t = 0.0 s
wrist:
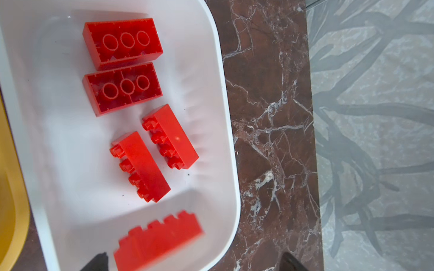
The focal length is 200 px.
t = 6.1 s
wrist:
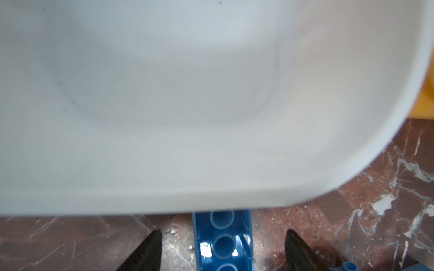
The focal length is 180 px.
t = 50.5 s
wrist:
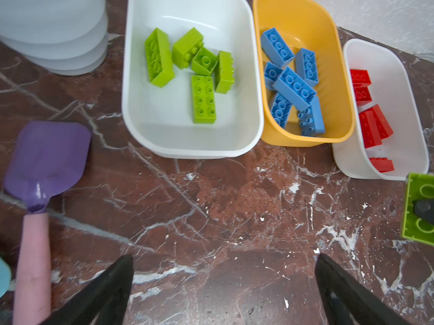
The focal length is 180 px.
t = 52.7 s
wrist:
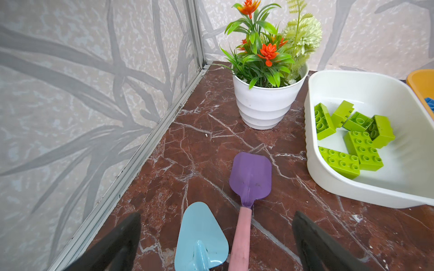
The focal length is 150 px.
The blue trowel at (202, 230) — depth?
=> 218 millimeters
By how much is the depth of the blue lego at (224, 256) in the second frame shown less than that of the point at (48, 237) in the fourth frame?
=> 166 millimeters
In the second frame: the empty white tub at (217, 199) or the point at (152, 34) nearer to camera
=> the empty white tub at (217, 199)
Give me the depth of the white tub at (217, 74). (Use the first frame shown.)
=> 200 millimeters
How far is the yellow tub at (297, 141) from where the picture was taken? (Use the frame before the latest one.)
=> 253 millimeters
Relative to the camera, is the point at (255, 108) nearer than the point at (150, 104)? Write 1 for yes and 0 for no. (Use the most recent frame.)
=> 1
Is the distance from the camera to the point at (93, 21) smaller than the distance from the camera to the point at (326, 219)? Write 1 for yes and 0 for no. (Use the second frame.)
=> 1
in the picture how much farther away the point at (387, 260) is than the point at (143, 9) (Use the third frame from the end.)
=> 38 millimeters
